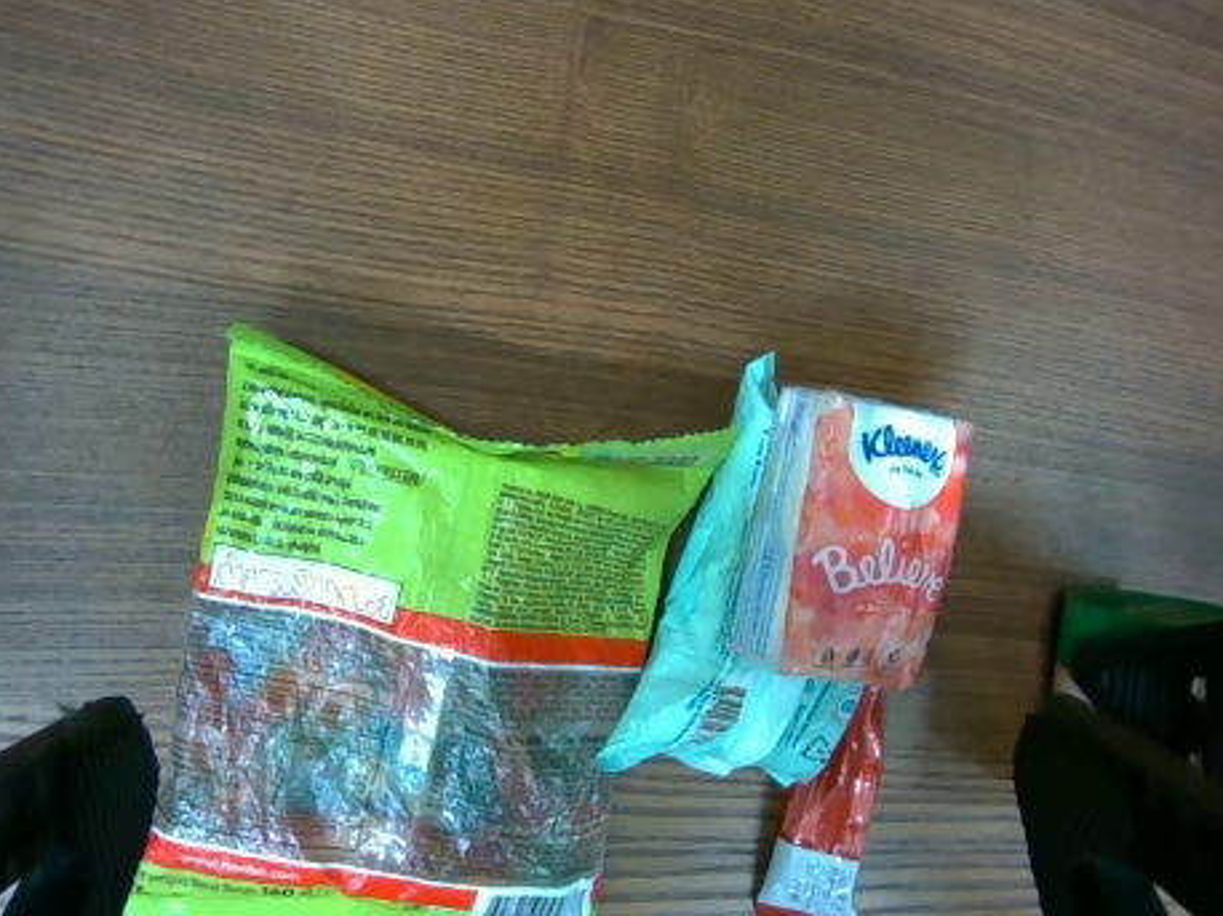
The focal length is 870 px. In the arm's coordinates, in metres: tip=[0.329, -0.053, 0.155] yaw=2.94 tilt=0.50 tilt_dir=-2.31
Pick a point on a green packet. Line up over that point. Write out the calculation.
Green packet: at (431, 567)
Going straight down, the gripper lands at: (446, 545)
Offset right in the picture ≈ -0.004 m
Offset up in the picture ≈ -0.006 m
Picture right, in the arm's axes = (cos(yaw), sin(yaw)) = (cos(2.94), sin(2.94)) = (-0.980, 0.200)
Picture up, in the arm's axes = (-sin(yaw), cos(yaw)) = (-0.200, -0.980)
Move = offset right × picture right + offset up × picture up = -0.004 × (-0.980, 0.200) + (-0.006) × (-0.200, -0.980) = (0.005, 0.005) m
Target = tip + move = (0.329, -0.053) + (0.005, 0.005) = (0.334, -0.048) m
Length of the move = √(0.005² + 0.005²) = 0.007 m
Lined up to begin with (within 0.02 m)? 0.007 < 0.02, so yes
